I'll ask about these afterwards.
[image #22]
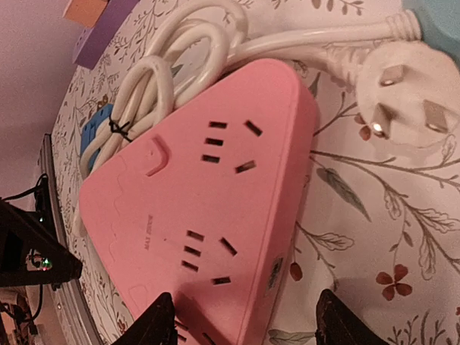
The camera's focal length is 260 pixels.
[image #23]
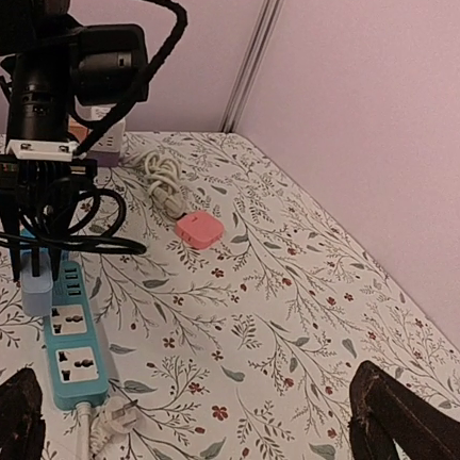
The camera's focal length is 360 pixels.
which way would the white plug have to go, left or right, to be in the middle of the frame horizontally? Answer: right
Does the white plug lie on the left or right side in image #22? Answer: right
